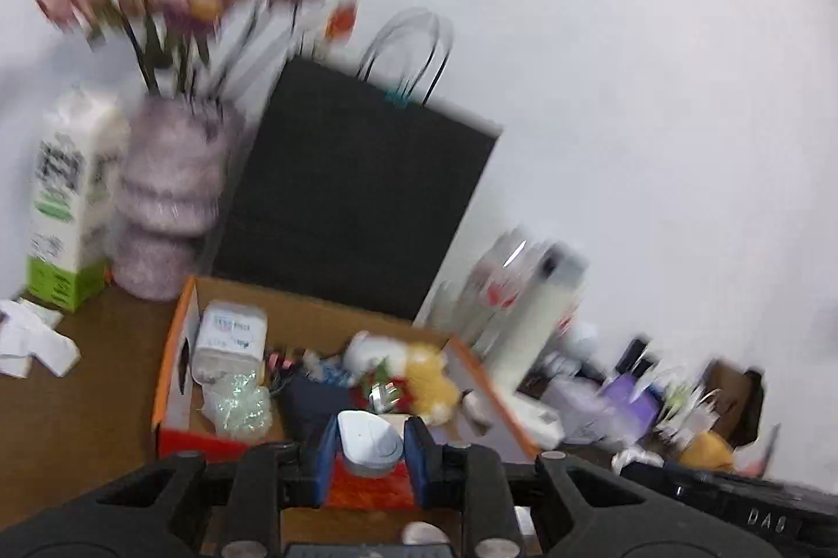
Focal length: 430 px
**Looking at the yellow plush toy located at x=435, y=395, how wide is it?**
47 millimeters

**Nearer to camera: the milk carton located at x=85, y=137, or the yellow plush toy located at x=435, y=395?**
the milk carton

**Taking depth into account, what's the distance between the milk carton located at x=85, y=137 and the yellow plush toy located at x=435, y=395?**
434 millimeters

